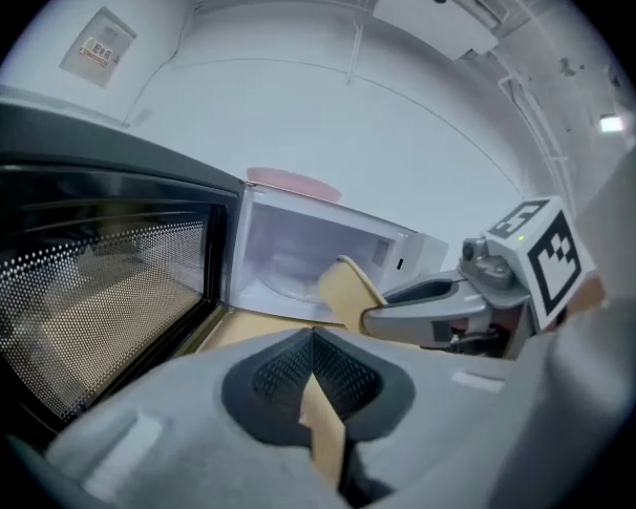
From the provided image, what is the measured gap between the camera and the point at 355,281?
149 millimetres

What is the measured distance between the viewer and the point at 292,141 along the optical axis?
1.470 feet

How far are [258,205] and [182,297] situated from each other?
17.9cm

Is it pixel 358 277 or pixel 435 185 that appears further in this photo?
pixel 435 185

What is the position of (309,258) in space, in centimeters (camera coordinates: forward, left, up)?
(57.4, 3.2, -1.5)

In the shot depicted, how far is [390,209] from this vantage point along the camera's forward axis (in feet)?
1.838

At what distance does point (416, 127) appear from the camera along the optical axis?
1.528 ft

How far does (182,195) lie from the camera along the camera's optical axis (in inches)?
4.09

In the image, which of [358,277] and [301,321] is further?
[301,321]

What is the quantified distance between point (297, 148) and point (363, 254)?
39.9 centimetres

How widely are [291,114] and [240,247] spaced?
487 mm

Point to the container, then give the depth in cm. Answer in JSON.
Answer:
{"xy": [345, 289], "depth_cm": 15.1}

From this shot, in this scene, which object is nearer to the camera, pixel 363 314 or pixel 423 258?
pixel 363 314

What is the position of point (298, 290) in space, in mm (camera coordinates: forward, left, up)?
(365, 45, -84)

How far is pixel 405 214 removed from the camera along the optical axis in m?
0.574

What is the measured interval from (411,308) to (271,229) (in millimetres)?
483

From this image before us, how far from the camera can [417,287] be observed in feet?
0.498

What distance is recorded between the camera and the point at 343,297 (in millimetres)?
151
